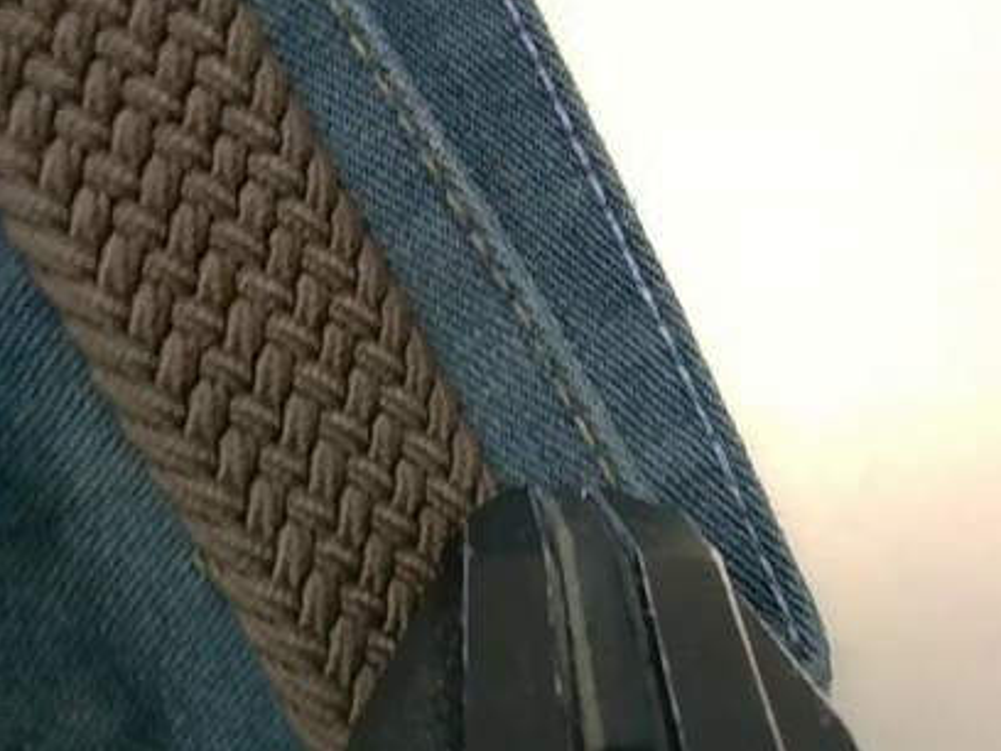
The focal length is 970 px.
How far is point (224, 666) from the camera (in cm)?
9.3
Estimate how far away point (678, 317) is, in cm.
9.6
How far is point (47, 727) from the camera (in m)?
0.089
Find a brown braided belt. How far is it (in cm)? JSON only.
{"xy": [109, 92], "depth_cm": 8.2}
